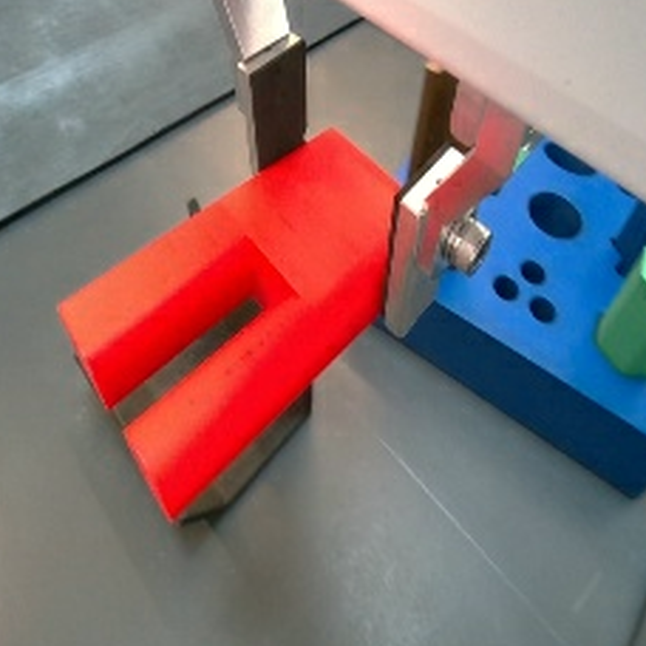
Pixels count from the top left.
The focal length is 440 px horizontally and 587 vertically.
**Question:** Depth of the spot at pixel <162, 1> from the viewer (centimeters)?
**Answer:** 45.9 centimeters.

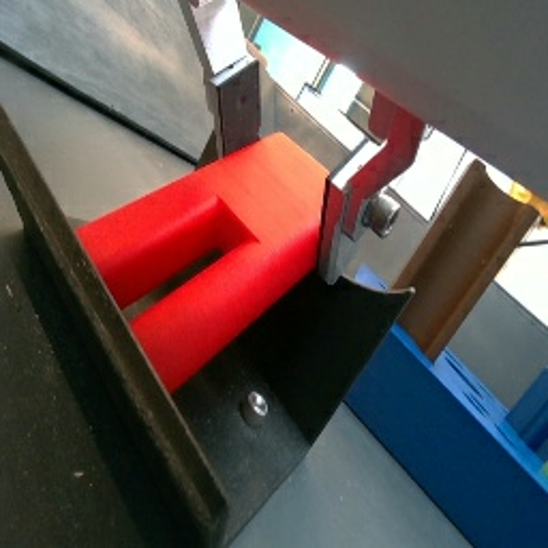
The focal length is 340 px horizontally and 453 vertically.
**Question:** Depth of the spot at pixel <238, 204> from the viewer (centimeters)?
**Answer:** 12.5 centimeters.

